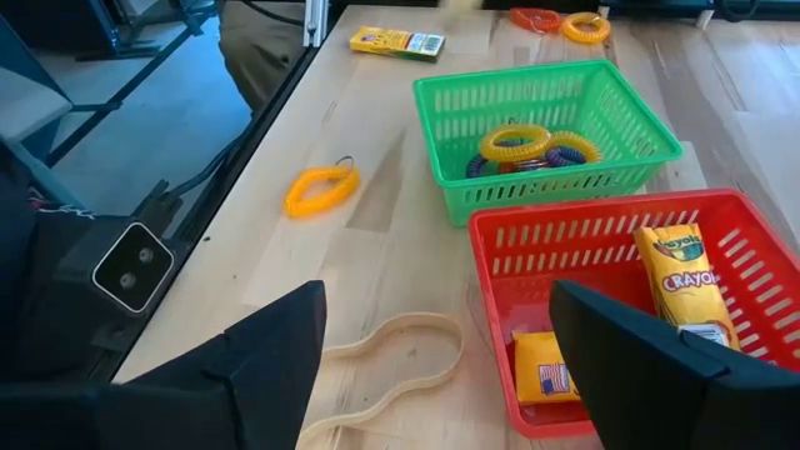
how much sideways and how much vertical for the gripper to target the orange coil at pixel column 534, row 19 132 mm right / 113 mm up
Which way should you move, and how far in each direction, so you point directly at the green basket at pixel column 576, row 98? 124 mm right / 37 mm up
The red basket at pixel column 565, row 241 right of the gripper? Yep
